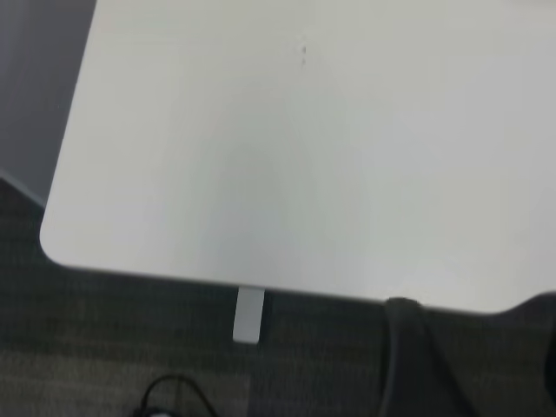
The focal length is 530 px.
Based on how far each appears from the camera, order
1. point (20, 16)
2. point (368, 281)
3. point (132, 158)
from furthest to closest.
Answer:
1. point (20, 16)
2. point (132, 158)
3. point (368, 281)

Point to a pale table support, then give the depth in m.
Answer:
(248, 315), 1.185 m

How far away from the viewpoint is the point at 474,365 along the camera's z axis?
3.787ft

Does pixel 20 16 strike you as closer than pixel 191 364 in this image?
Yes

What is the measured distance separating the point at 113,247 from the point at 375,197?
0.241 m

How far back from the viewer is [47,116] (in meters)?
0.994

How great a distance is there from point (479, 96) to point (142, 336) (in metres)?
0.944

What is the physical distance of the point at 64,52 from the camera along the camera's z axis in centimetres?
100.7

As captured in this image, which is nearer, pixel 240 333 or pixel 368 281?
pixel 368 281

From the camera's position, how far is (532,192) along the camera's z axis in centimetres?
48.1

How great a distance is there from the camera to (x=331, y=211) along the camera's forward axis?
1.582ft

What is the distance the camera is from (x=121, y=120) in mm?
513

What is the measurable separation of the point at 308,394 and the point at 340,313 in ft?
0.621

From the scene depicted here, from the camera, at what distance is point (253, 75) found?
522mm

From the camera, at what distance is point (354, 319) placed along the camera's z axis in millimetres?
1198

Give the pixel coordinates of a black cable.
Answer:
(176,377)

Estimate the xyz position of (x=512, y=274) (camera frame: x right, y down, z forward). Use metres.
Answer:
(0.197, 0.051, 0.462)

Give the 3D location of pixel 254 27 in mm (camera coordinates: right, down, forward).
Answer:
(-29, -188, 536)

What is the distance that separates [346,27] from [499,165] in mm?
201
